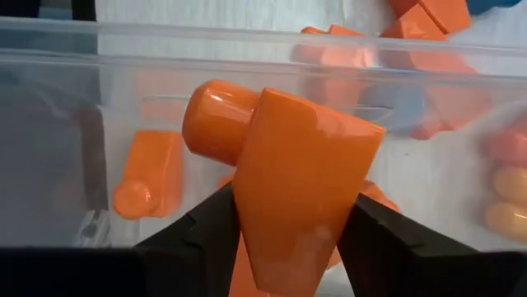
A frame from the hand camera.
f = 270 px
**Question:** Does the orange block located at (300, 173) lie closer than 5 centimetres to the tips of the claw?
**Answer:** Yep

